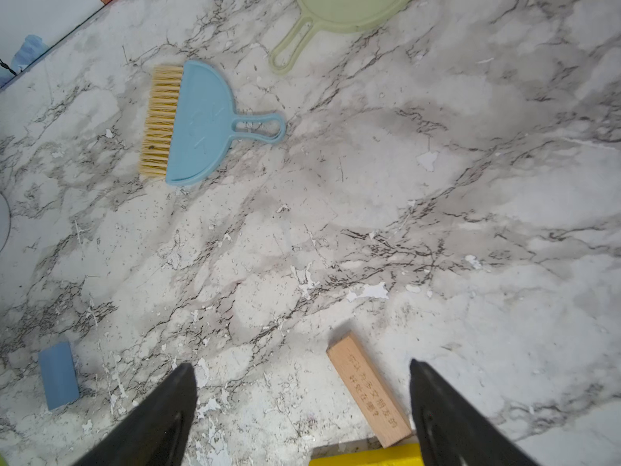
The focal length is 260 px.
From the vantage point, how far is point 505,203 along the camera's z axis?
7.97 inches

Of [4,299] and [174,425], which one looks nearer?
[174,425]

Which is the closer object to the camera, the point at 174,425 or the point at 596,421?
the point at 174,425

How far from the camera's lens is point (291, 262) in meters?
0.235

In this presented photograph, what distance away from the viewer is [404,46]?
0.225 metres

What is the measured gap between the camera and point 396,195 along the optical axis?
21.9 cm

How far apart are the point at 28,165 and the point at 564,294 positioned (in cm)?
57.2

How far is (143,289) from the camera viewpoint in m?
0.267

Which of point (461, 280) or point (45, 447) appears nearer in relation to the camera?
point (461, 280)

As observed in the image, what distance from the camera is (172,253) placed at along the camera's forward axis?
0.262m

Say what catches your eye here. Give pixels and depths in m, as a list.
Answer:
- tan block (369, 390): 0.203 m

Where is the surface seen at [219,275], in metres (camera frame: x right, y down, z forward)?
(-0.089, 0.039, 0.249)

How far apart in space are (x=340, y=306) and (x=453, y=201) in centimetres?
11.8

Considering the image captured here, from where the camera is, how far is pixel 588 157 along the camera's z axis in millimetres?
194

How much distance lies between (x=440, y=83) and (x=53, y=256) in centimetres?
44.7

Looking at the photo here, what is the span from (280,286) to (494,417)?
0.182 metres

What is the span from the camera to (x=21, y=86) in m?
0.332

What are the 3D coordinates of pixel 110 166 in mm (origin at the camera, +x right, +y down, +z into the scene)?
(-233, -72, 288)
